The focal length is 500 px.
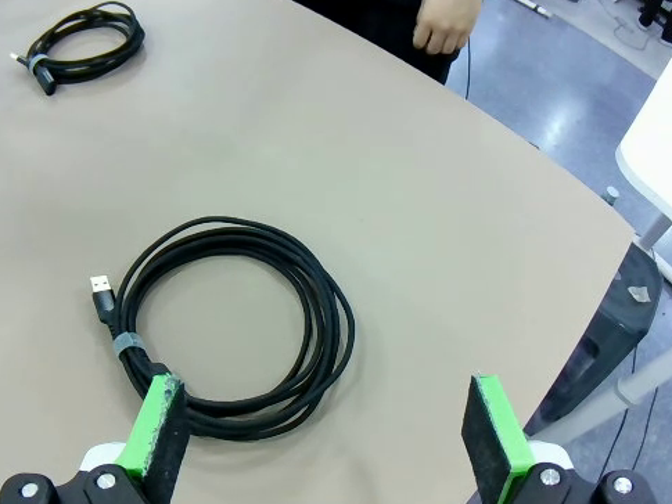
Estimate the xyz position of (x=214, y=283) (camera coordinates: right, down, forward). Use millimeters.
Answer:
(-83, 21, 336)

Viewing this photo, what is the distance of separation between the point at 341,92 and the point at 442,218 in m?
0.17

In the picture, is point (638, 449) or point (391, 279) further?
point (638, 449)

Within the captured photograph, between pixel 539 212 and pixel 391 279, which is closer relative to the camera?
pixel 391 279

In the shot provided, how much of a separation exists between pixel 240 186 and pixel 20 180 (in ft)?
0.63

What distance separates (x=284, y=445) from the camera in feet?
0.92

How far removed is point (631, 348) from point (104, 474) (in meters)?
1.13

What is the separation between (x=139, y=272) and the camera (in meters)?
0.32

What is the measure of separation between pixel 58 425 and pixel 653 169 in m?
0.63

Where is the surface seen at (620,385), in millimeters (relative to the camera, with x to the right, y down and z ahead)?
(523, 237, 792)

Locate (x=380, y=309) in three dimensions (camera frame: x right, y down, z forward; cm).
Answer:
(3.1, 3.9, 34.2)

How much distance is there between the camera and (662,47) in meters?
2.88

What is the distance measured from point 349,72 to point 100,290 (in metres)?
0.33

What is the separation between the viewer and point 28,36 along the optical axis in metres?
0.49

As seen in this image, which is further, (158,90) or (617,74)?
(617,74)

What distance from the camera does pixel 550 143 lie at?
1907mm

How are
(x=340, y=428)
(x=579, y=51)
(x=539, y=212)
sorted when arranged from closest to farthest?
(x=340, y=428), (x=539, y=212), (x=579, y=51)

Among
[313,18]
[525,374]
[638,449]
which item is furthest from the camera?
[638,449]

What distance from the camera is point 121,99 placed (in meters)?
0.43

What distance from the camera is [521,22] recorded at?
2.54 metres

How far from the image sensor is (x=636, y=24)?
301.6cm

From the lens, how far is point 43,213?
0.35m

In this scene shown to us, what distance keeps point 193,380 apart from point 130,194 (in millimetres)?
163
